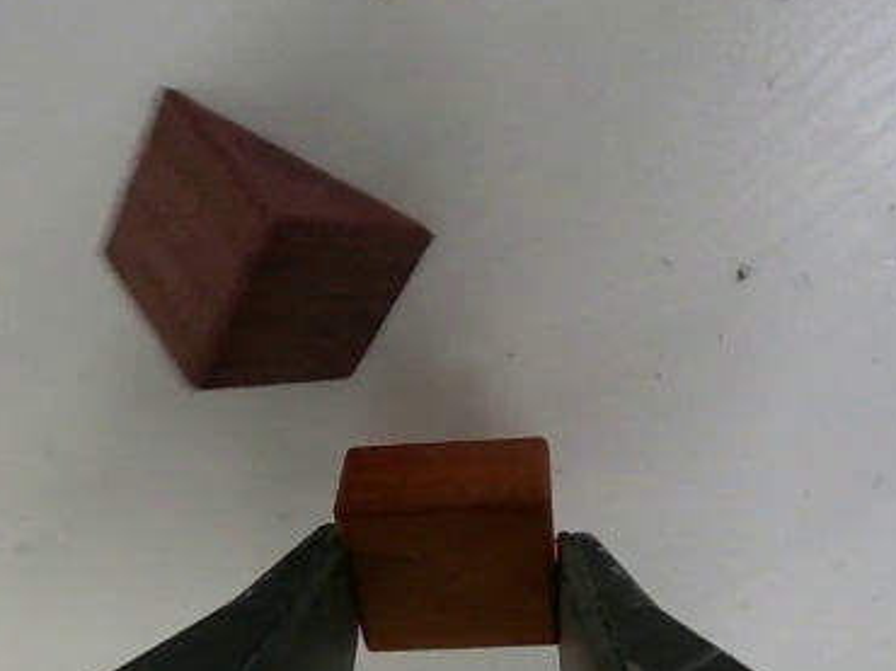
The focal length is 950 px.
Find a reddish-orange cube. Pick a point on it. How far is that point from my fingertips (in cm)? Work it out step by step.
Where the fingertips would meet: pixel (454, 548), depth ≈ 14.9 cm
Reddish-orange cube: pixel (449, 541), depth ≈ 13.1 cm
Forward = object depth - fingertip depth = 13.1 - 14.9 = -1.8 cm
Right of the fingertips ≈ 0.0 cm
Down from the fingertips ≈ -0.3 cm
Straight-line distance = sqrt(forward^2 + right^2 + down^2) = sqrt((-1.8)^2 + 0.0^2 + (-0.3)^2) = 1.8 cm
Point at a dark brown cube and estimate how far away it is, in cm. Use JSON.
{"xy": [262, 245], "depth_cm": 11.7}
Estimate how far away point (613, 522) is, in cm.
16.5
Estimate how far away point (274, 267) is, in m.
0.120
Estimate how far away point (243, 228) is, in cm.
11.8
